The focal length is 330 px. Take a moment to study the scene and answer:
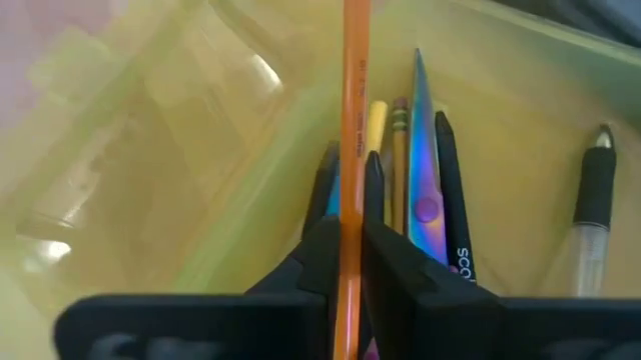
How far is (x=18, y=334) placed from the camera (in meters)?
0.147

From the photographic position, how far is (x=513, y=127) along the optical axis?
6.04 inches

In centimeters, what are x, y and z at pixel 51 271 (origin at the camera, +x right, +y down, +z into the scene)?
(-13.2, 4.5, 15.5)

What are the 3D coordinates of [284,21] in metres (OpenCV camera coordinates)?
(-0.021, -0.094, 0.188)

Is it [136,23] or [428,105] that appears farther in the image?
[136,23]

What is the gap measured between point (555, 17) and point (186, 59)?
0.199m

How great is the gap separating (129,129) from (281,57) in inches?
3.69

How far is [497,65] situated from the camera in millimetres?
163

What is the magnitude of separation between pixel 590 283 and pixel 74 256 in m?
0.229

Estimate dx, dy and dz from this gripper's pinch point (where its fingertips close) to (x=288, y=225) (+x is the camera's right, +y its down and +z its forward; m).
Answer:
(-0.025, 0.003, 0.042)

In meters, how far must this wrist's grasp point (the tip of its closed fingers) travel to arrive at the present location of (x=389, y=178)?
0.045

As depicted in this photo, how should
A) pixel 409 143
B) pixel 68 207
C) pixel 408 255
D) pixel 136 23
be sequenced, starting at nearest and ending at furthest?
1. pixel 408 255
2. pixel 409 143
3. pixel 68 207
4. pixel 136 23

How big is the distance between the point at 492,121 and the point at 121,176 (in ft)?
0.627

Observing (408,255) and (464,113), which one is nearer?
(408,255)

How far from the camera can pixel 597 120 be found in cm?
14.4

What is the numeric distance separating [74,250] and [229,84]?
0.380 ft

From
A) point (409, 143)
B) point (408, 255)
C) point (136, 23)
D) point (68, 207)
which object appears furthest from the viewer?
point (136, 23)

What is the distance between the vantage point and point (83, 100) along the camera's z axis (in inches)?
7.31

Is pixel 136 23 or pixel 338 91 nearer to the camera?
pixel 338 91

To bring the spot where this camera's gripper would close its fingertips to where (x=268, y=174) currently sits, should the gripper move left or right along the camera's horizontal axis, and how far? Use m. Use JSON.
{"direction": "left", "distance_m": 0.036}

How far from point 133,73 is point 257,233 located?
12.6cm

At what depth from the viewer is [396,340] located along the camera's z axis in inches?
2.76

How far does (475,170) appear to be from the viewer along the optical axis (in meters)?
0.149

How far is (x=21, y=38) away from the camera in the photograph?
206 millimetres

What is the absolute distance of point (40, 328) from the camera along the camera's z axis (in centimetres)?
14.7

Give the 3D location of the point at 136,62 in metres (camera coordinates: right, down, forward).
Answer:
(-0.110, -0.071, 0.191)

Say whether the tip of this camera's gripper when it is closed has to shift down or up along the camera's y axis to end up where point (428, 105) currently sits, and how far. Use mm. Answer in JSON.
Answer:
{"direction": "up", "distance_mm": 54}
